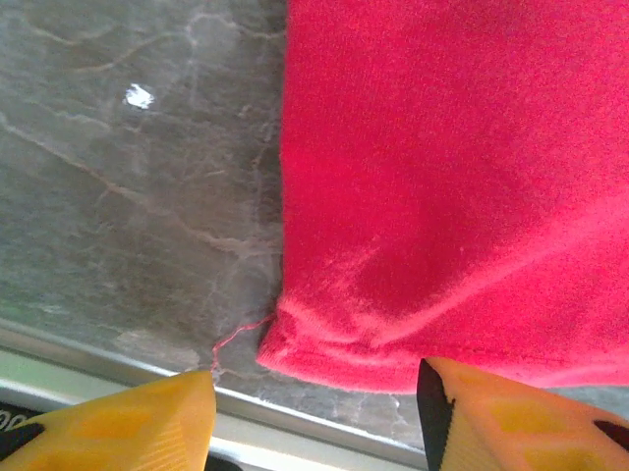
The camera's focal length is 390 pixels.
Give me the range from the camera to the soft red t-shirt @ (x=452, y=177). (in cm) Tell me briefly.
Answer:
Close to 7.6 cm.
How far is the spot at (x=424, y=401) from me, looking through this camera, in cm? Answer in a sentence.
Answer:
I'd estimate 8.8 cm.
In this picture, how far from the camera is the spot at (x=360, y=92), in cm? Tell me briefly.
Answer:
Maybe 6.8 cm.
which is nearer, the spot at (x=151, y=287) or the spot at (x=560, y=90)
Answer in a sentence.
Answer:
It looks like the spot at (x=560, y=90) is nearer.
